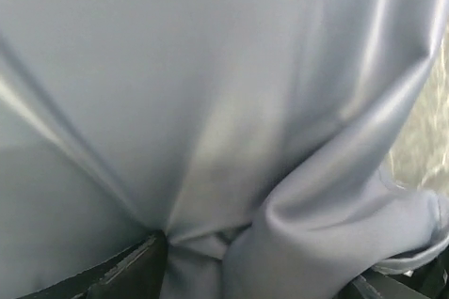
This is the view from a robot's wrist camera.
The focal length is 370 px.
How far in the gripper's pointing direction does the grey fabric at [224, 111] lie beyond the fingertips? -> About 3.1 cm, forward only.
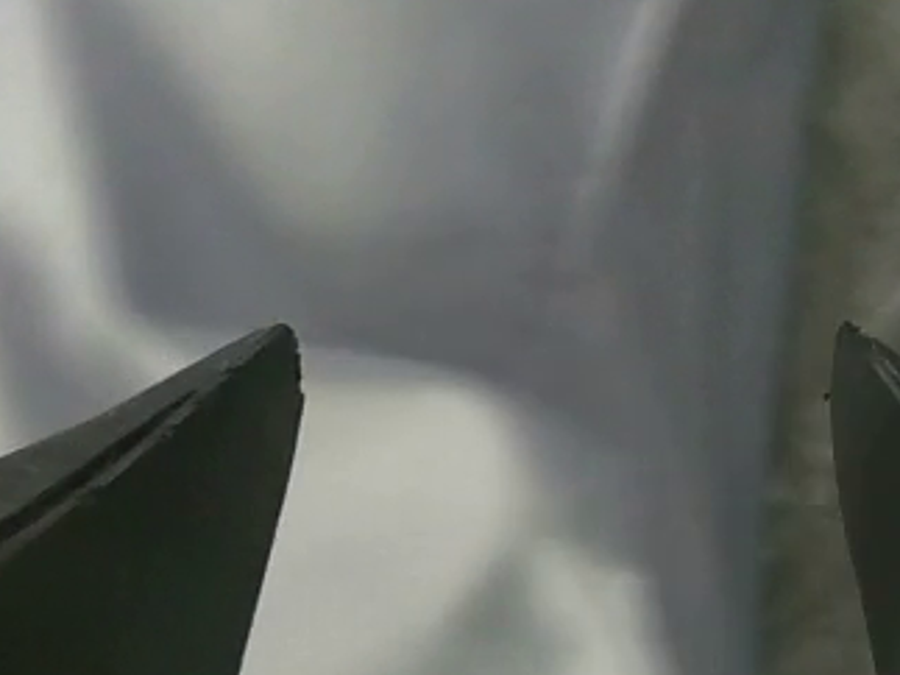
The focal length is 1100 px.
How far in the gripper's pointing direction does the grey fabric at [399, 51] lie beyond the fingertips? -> About 9.0 cm, forward only.
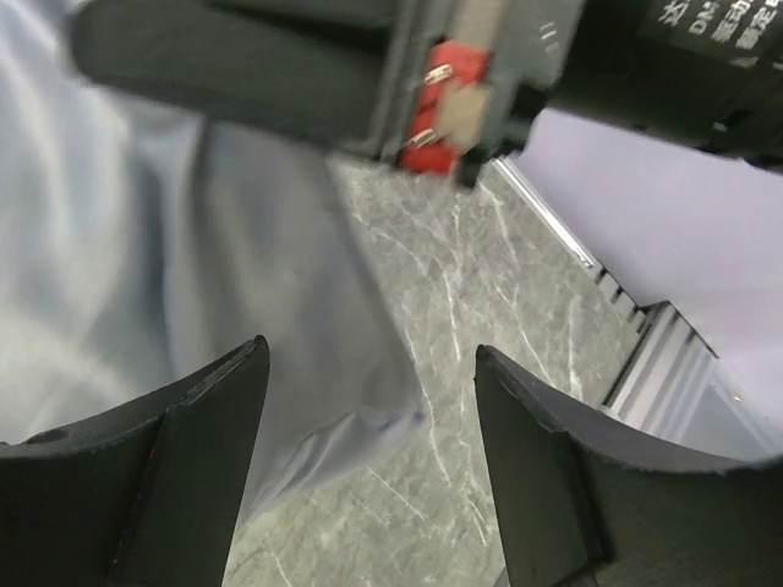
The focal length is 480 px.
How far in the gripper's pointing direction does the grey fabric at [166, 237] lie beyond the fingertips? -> About 17.1 cm, forward only.
